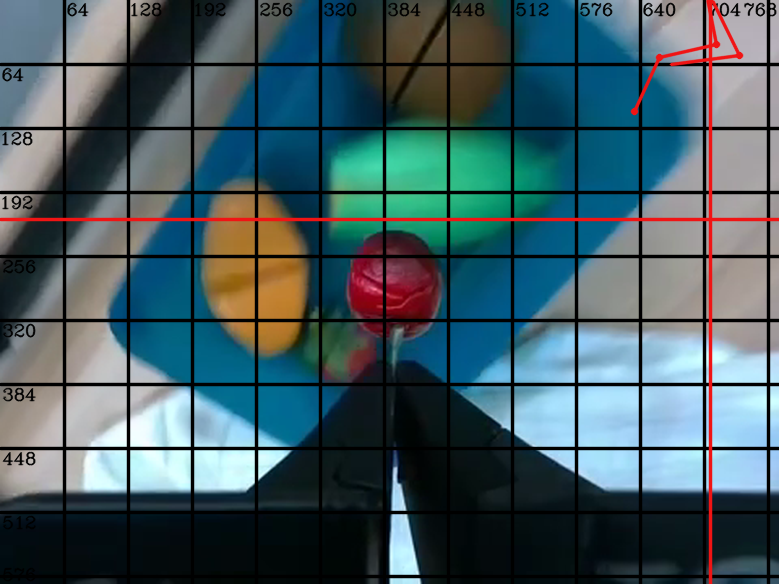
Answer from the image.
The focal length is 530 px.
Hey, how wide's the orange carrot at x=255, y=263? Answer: about 4.5 cm
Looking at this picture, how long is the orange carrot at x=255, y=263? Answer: about 7.3 cm
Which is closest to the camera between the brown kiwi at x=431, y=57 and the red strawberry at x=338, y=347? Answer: the brown kiwi
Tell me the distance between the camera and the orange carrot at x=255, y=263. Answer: about 21.5 cm
